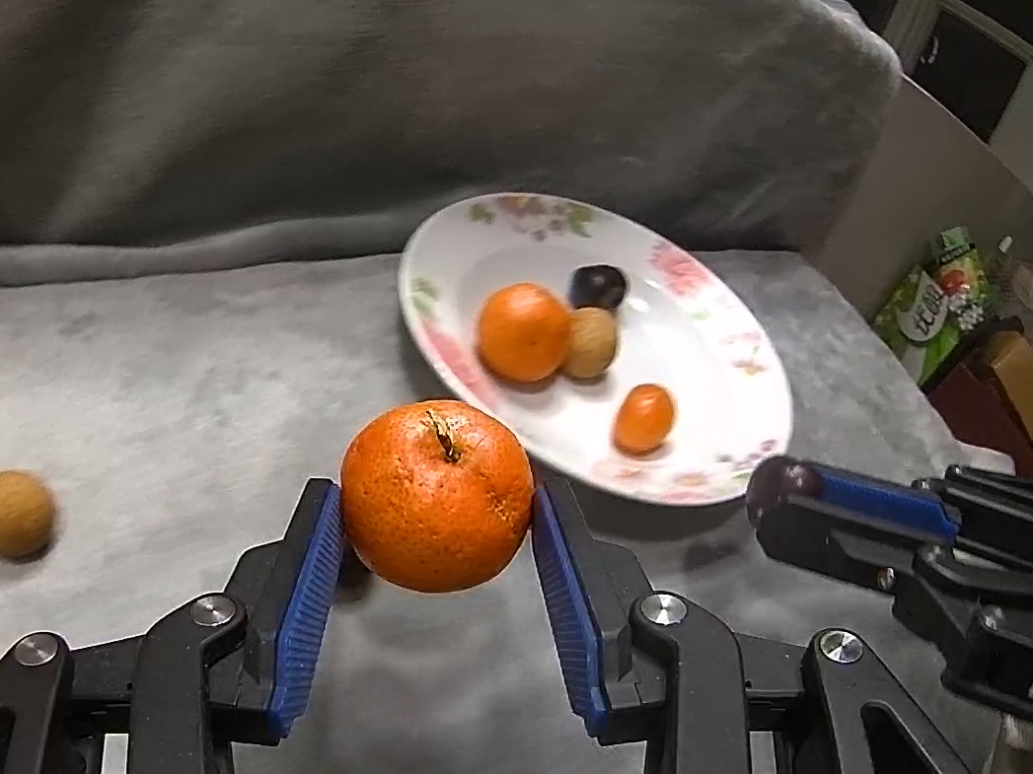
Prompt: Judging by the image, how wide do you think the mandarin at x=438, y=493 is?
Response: about 1.5 inches

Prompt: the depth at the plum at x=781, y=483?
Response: about 5.5 inches

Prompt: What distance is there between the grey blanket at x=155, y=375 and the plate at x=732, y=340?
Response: about 10.0 inches

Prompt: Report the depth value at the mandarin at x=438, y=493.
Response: about 4.3 inches

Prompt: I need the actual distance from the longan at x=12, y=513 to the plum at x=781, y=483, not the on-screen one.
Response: about 8.2 inches

